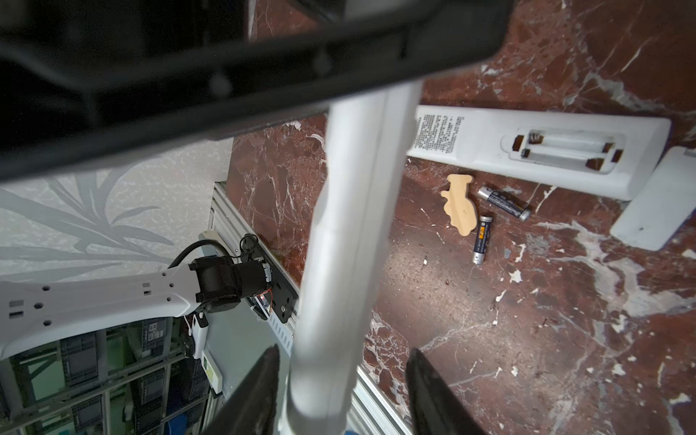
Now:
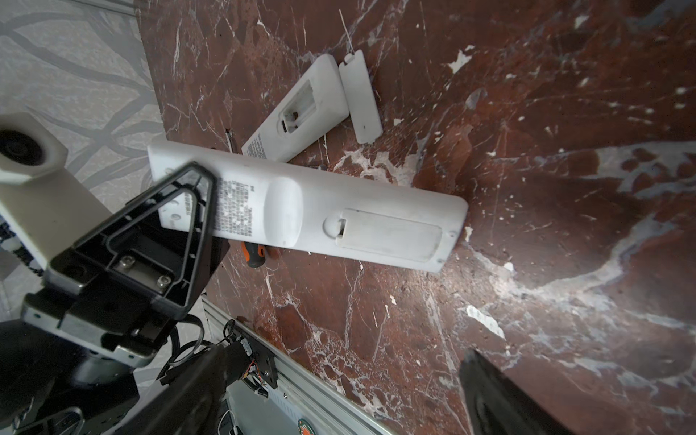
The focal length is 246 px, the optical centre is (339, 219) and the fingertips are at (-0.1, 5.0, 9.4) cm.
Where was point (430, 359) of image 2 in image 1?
[520, 434]
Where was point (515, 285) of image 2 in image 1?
out of view
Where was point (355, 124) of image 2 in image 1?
[627, 215]
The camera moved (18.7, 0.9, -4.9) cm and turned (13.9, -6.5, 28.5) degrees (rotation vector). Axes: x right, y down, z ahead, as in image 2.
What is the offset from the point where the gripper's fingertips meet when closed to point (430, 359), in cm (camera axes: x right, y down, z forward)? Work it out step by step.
In image 1: (520, 434)
Lens distortion: small
Without the rotation = (520, 434) rotated by (-13.9, 6.5, -28.5) degrees = (761, 425)
Shift in x = 761 - 430 = 331 px
Pixels from centre = 761 - 339 = 422 px
Depth = (focal length × move right - pixels from centre × move ahead) / shift = (246 × 18.7 - 422 × (-4.9)) / 331 = (4600.2 - (-2067.8)) / 331 = 6668 / 331 = 20.1 cm
Right of the camera ≈ 7.6 cm
Down from the camera ≈ 10.7 cm
Offset = (right, down, depth) - fingertips = (7.6, 10.7, 20.1) - (-0.1, 5.0, 9.4) = (7.7, 5.7, 10.7) cm
Between the fingers? no
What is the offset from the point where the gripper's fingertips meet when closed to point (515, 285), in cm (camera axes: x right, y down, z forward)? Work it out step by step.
In image 1: out of view, so can't triangulate
Depth by eye ≈ 15.2 cm
Right of the camera ≈ 11.0 cm
Down from the camera ≈ 3.8 cm
Offset = (right, down, depth) - fingertips = (11.0, 3.8, 15.2) - (-0.1, 5.0, 9.4) = (11.1, -1.2, 5.8) cm
Between the fingers? no
